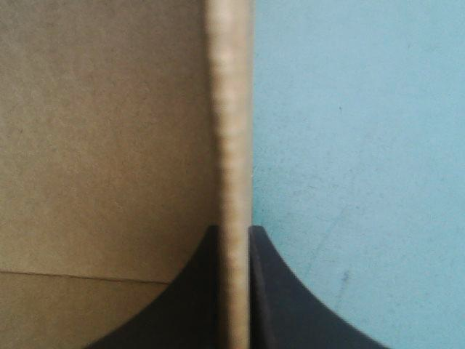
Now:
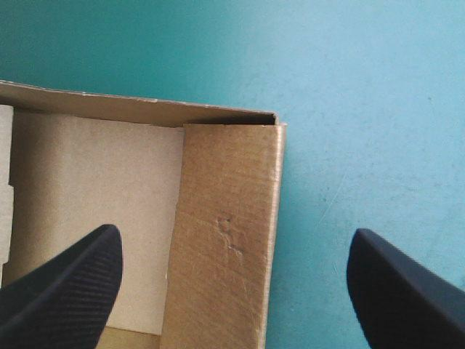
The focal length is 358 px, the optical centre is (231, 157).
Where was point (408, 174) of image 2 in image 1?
[312, 172]
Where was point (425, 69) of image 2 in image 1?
[340, 81]
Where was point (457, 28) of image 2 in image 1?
[372, 50]
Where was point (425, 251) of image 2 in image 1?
[316, 244]
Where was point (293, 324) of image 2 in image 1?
hidden
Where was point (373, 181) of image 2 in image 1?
[280, 175]
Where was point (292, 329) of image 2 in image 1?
hidden
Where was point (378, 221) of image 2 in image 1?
[279, 212]
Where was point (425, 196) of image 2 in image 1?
[323, 195]
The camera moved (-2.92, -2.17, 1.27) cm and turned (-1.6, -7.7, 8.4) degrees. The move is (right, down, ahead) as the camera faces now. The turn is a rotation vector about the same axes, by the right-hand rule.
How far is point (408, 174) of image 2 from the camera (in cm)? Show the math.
In image 1: (312, 172)
Lens distortion: small
With the camera's turn undone = (312, 172) rotated by (1.6, 7.7, -8.4) degrees = (365, 146)
Disparity in x = 365 - 408 = -43 px
Pixels from centre = 365 - 231 = 134 px
Depth = (focal length · move right - pixels from centre · move ahead) / disparity = (358 · (-2.92) - 134 · 1.27) / (-43) = (-1045.36 - 170.18) / (-43) = -1215.54 / (-43) = 28.3 cm
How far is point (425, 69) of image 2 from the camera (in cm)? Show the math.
In image 1: (340, 81)
Lens distortion: small
With the camera's turn undone = (340, 81) rotated by (1.6, 7.7, -8.4) degrees = (382, 47)
Disparity in x = 382 - 425 = -43 px
Pixels from centre = 382 - 231 = 151 px
Depth = (focal length · move right - pixels from centre · move ahead) / disparity = (358 · (-2.92) - 151 · 1.27) / (-43) = (-1045.36 - 191.77) / (-43) = -1237.13 / (-43) = 28.8 cm
